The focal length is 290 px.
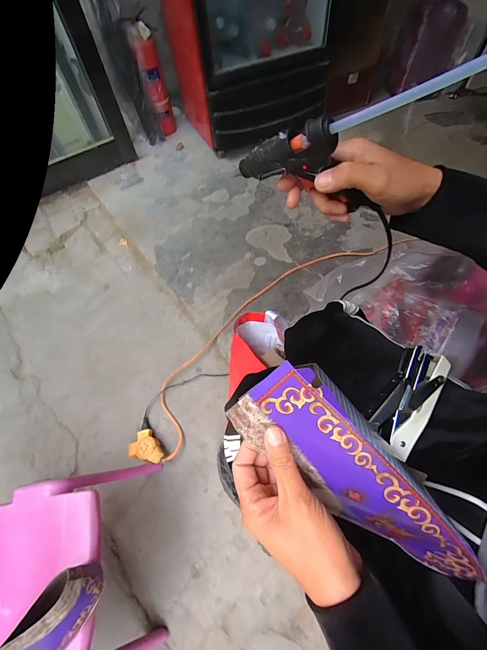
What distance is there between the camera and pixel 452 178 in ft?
0.91

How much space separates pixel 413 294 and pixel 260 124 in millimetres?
1005

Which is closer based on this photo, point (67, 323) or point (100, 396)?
point (100, 396)

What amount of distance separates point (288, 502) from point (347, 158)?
0.31 m

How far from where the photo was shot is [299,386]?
23.6 centimetres

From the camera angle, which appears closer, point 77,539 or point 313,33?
point 77,539

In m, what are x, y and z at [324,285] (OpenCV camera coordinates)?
(0.170, -0.083, 0.602)

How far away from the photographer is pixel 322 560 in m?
0.20

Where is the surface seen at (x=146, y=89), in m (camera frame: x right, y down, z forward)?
(-0.425, -1.030, 1.255)

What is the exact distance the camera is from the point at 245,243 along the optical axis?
1.09 metres

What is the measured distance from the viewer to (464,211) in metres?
0.29

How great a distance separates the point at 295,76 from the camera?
3.860ft

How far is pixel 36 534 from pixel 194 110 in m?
1.61

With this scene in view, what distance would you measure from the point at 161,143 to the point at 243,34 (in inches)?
22.11

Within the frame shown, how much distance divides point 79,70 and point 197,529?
1669 mm

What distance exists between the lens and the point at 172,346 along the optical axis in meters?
0.91

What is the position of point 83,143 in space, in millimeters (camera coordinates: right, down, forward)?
(-746, -845, 1331)

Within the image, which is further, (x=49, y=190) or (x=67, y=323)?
(x=49, y=190)

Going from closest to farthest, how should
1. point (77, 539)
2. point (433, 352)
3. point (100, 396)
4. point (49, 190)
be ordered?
1. point (77, 539)
2. point (433, 352)
3. point (100, 396)
4. point (49, 190)

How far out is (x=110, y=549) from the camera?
68.5cm

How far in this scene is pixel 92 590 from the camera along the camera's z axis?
1.423 ft

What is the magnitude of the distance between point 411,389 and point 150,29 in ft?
5.33

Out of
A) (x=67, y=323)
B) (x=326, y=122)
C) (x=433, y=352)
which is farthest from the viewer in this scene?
(x=67, y=323)
